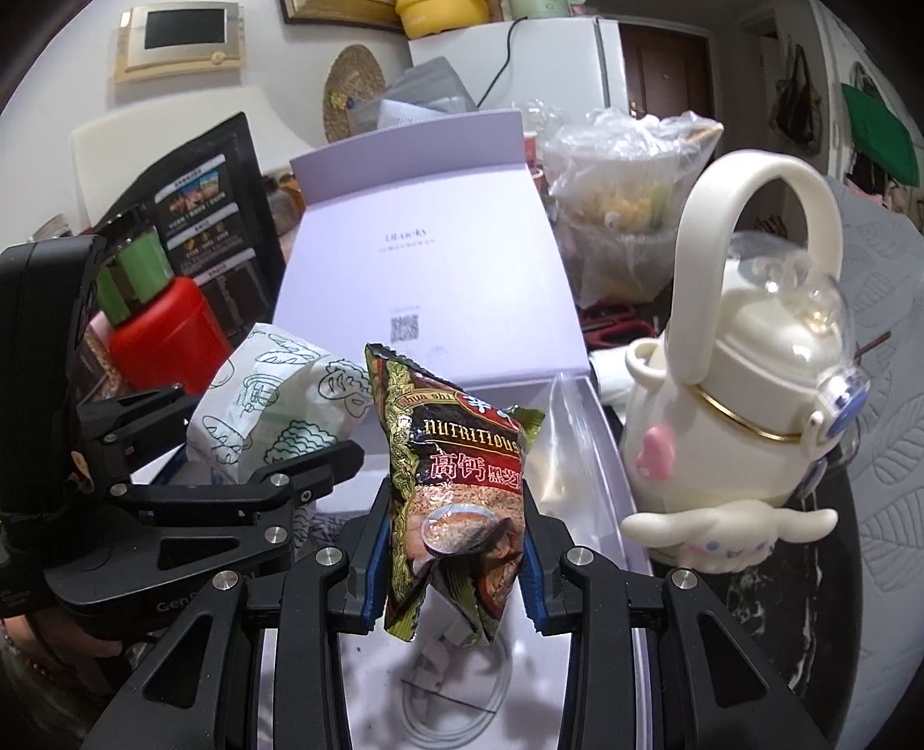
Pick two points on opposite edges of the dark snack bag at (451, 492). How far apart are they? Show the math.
True span ≈ 3.5 cm
Edges: (392, 497), (521, 487)
Span in pixels = √((521 − 392)² + (497 − 487)²) = 129 px
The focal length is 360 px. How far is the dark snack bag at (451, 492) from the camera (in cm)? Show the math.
Distance from the camera = focal length × true span ÷ span in pixels = 360 × 3.5 ÷ 129 = 9.8 cm
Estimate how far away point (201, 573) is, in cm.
6.6
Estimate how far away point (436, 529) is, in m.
0.08
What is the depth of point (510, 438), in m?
0.11
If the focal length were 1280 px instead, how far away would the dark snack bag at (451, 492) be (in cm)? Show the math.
Distance from the camera = focal length × true span ÷ span in pixels = 1280 × 3.5 ÷ 129 = 34.7 cm
